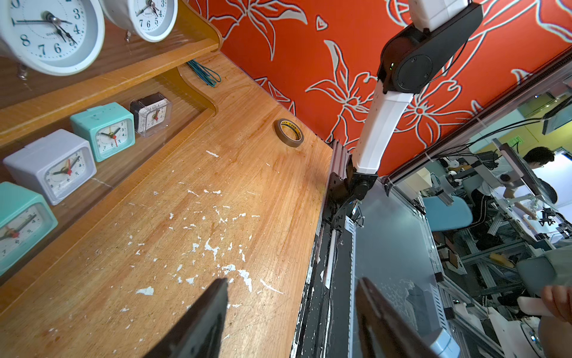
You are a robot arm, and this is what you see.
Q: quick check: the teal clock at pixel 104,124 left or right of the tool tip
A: It's left for the teal clock at pixel 104,124.
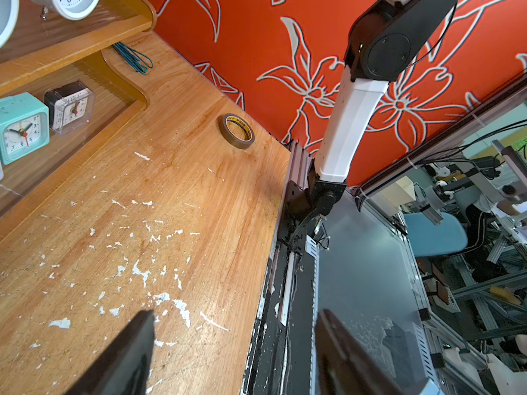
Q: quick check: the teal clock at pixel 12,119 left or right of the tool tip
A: It's left for the teal clock at pixel 12,119.
